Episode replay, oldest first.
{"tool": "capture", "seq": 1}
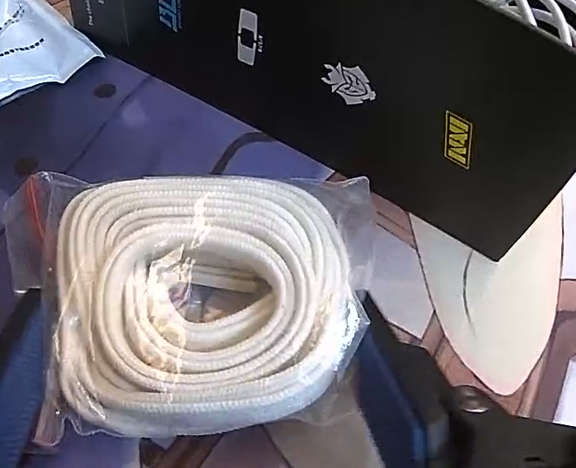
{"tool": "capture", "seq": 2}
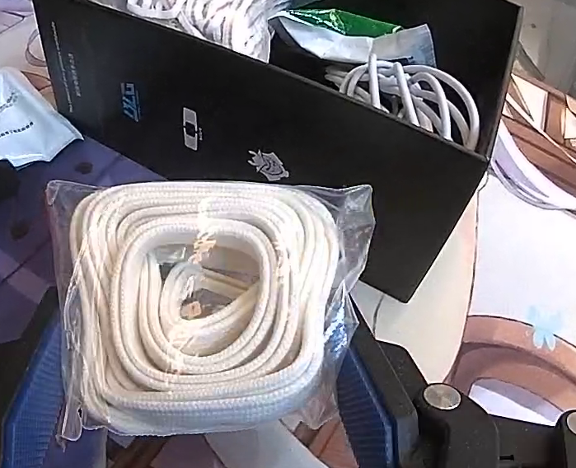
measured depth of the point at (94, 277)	4.3 in
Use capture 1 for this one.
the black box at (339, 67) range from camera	5.1 in
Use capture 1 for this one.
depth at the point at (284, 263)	4.2 in
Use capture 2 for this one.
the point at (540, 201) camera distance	9.0 in
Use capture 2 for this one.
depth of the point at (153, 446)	5.7 in
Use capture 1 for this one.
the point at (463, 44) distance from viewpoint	4.2 in
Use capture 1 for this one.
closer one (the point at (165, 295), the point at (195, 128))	The point at (165, 295)
